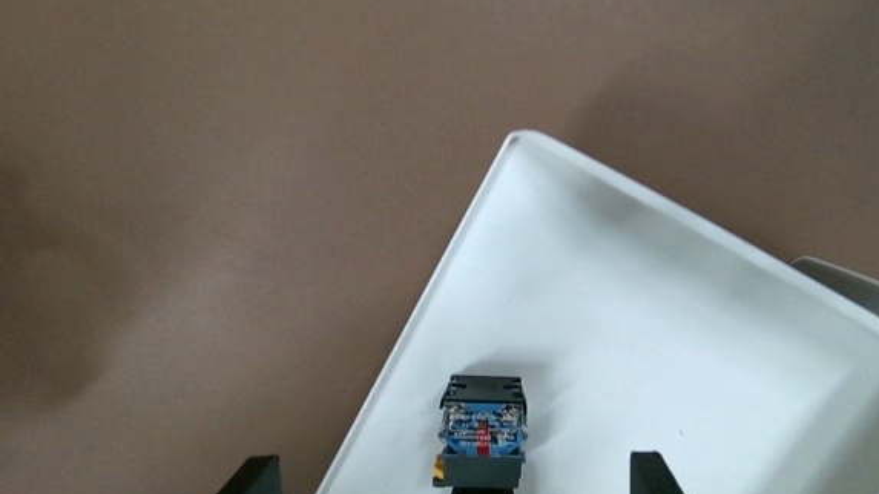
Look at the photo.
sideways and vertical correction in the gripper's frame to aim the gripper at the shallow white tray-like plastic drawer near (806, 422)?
right by 152 millimetres, down by 31 millimetres
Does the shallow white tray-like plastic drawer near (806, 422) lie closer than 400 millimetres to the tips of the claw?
yes
